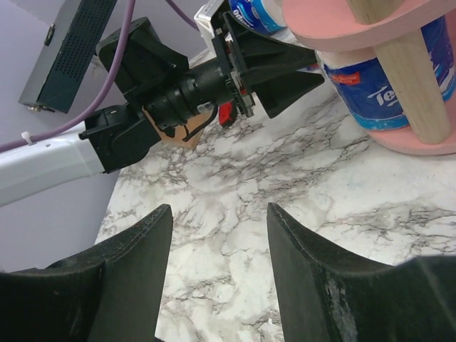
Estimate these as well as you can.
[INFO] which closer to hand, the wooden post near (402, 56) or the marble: the wooden post
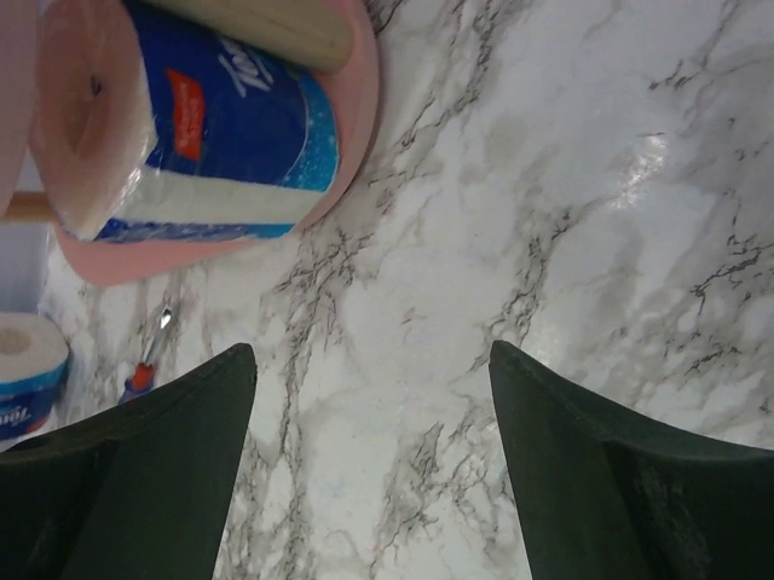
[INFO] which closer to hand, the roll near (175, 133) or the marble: the roll
